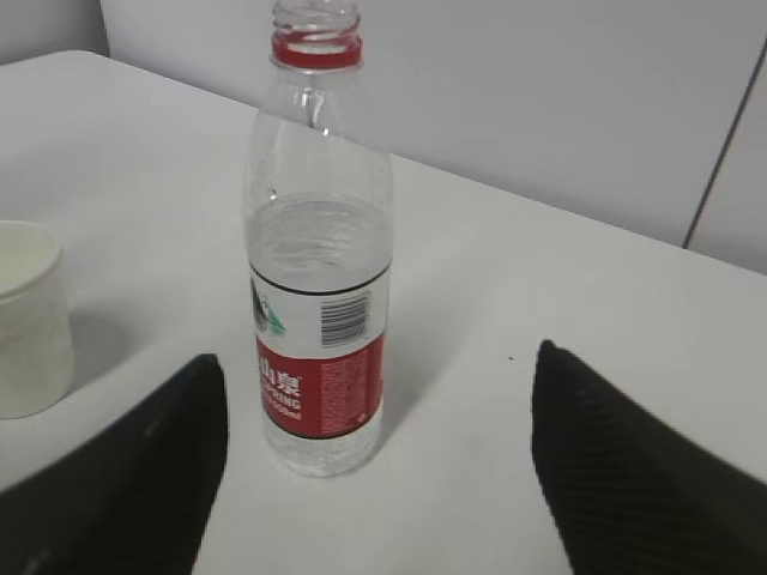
Follow the gripper's pointing line: does it get within 0.021 m of the bottle?
Answer:
no
The bottle: still ahead of the fingertips after they advance 0.2 m in the direction they face?
Answer:
no
